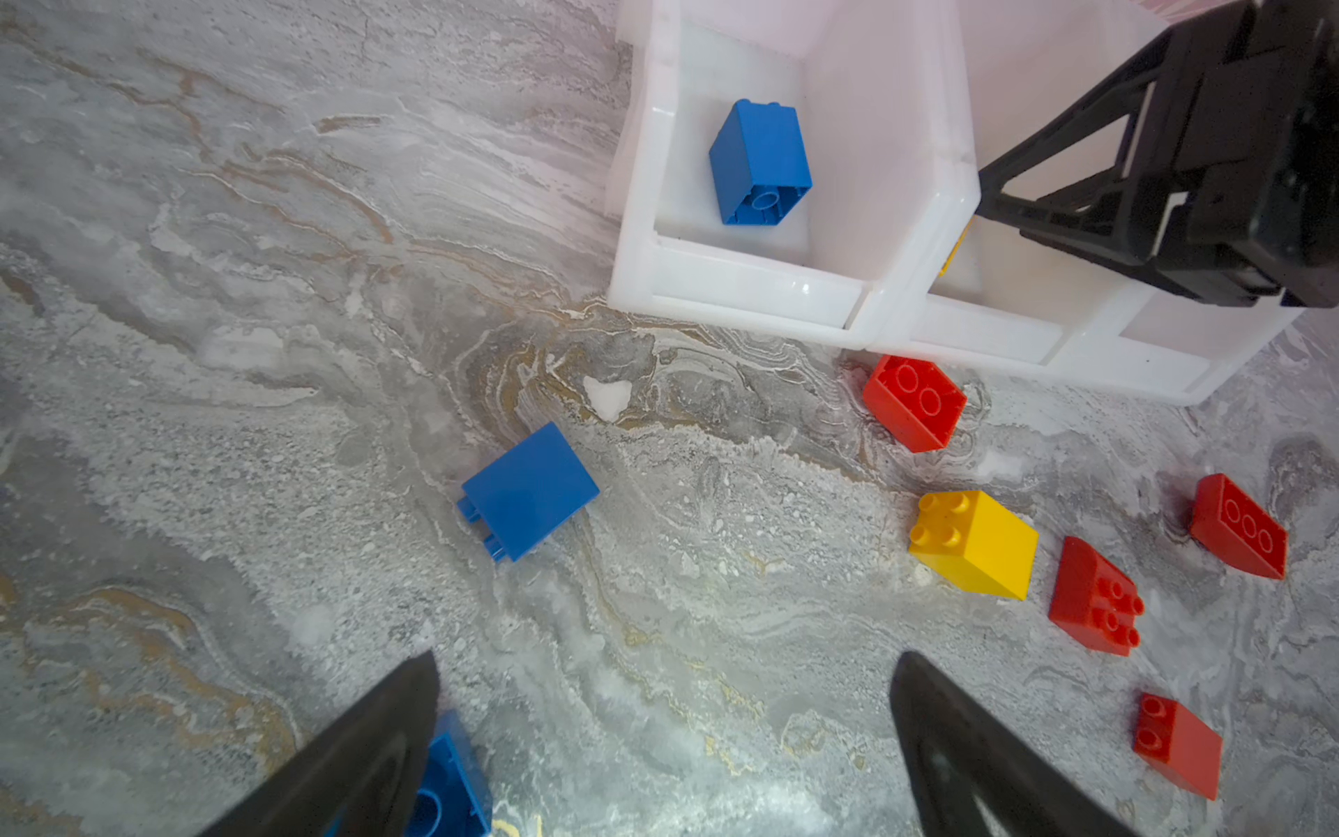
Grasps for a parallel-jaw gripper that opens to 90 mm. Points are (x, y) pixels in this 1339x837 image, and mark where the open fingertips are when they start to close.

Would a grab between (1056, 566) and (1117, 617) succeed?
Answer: Yes

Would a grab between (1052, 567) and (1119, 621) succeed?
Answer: Yes

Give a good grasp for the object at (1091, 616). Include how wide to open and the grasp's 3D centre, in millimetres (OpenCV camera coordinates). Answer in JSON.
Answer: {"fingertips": [[1069, 669], [1100, 531]], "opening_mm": 78, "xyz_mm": [233, 97, 260]}

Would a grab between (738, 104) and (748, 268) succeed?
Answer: Yes

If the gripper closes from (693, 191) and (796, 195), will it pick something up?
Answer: No

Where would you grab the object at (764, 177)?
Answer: [[709, 98], [736, 266]]

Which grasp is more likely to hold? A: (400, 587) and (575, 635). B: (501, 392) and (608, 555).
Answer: B

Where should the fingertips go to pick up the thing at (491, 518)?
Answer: [[446, 469], [607, 521]]

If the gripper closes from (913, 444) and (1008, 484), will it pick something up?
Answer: No

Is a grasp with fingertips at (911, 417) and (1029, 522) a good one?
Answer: No

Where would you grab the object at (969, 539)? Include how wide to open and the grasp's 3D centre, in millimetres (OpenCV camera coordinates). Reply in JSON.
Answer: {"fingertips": [[927, 605], [967, 475]], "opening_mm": 68, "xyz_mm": [142, 59, 236]}

